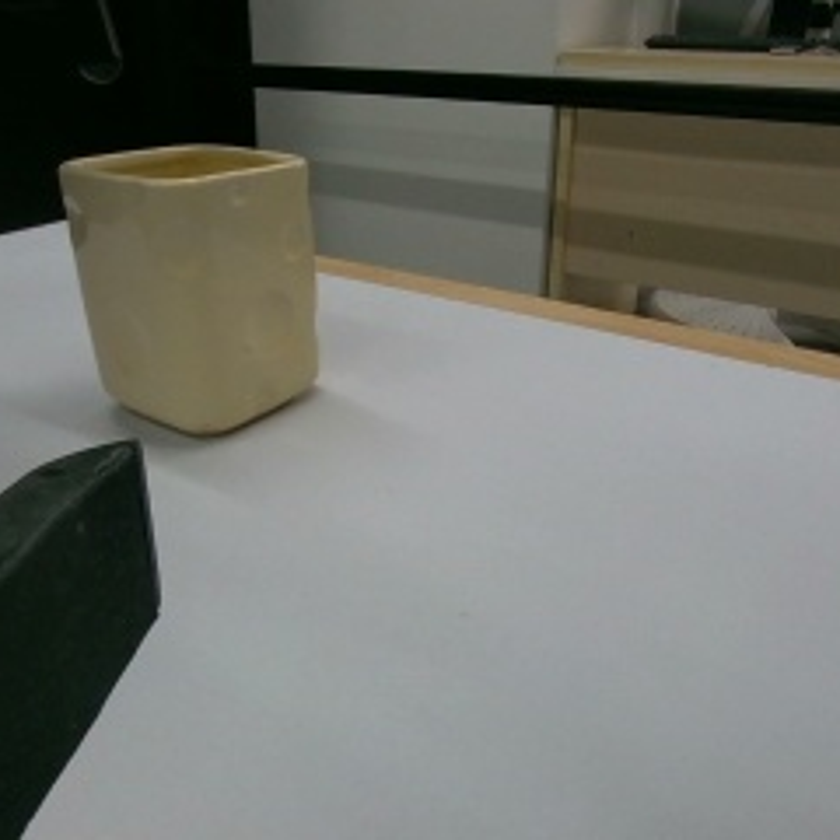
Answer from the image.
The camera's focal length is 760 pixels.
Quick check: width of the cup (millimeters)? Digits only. 95
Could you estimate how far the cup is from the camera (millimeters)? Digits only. 280
